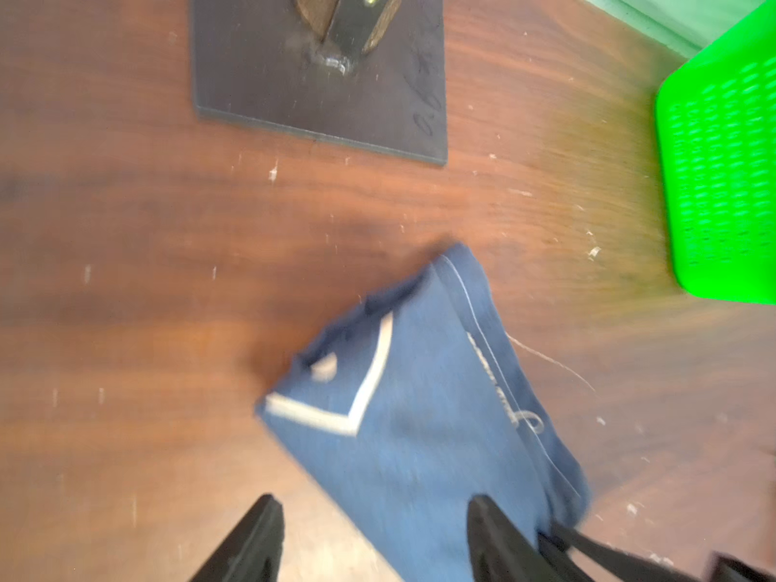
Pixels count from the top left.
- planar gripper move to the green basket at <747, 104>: 30 cm right, 10 cm up.
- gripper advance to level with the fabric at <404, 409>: 7 cm.
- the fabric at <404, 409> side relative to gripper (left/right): Right.
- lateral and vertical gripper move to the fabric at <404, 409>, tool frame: 2 cm right, 4 cm down.
